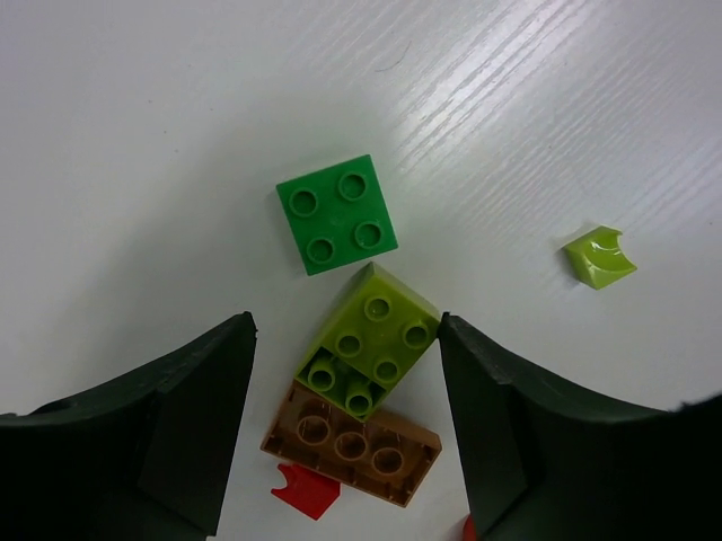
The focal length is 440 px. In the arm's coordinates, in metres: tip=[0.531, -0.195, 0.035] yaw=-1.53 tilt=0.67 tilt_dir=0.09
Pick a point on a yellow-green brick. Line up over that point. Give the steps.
Yellow-green brick: at (371, 343)
Going straight down, the gripper lands at: (345, 326)
Error right in the image ~ 0.010 m
Error up in the image ~ -0.004 m
Image right, in the arm's axes = (cos(yaw), sin(yaw)) = (cos(-1.53), sin(-1.53)) = (0.041, -0.999)
Image up, in the arm's axes = (-sin(yaw), cos(yaw)) = (0.999, 0.041)
Move = error right * image right + error up * image up = 0.010 * (0.041, -0.999) + (-0.004) * (0.999, 0.041) = (-0.004, -0.010) m
New position = tip + move = (0.531, -0.195) + (-0.004, -0.010) = (0.527, -0.205) m
Length of the move = sqrt((-0.004)**2 + (-0.010)**2) = 0.011 m
Lined up to begin with (within 0.02 m)? 0.011 < 0.02, so yes
